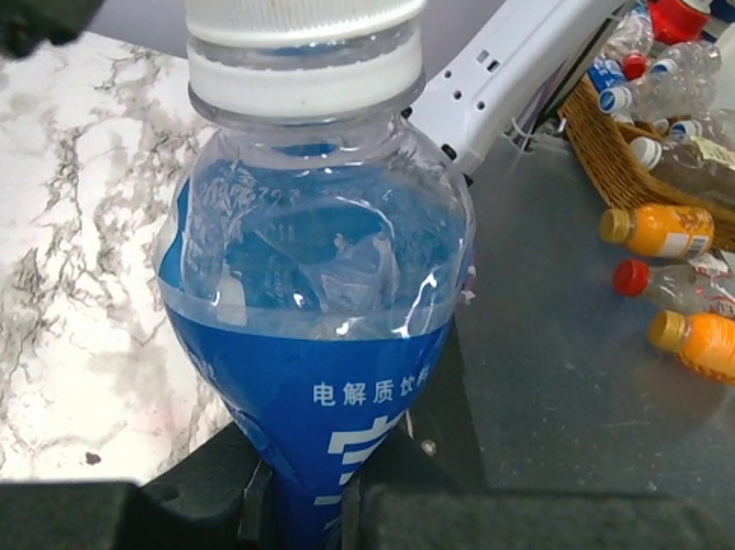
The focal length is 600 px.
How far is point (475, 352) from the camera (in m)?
0.538
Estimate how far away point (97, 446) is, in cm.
37.3
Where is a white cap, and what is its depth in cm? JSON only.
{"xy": [646, 150], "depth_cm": 74.9}
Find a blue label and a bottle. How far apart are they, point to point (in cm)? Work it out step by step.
Blue label: at (317, 405), depth ≈ 7.9 cm
Bottle: at (731, 352), depth ≈ 59.7 cm
Offset across the image ≈ 39.2 cm
Depth offset = 59.7 - 7.9 = 51.8 cm
Straight-line distance = √(offset across the image² + depth offset²) = √(39.2² + 51.8²) = 65.0 cm
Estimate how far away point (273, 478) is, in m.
0.084
